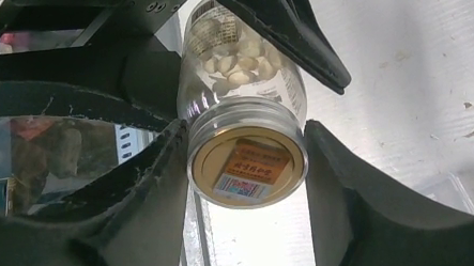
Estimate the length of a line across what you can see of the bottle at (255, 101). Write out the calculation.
True size ≈ 4.7 cm
Edges: (178, 104), (305, 100)
Size in pixels = √((305 − 178)² + (104 − 100)²) = 127 px
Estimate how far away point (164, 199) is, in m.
0.080
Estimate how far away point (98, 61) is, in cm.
15.9
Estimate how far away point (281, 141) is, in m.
0.128
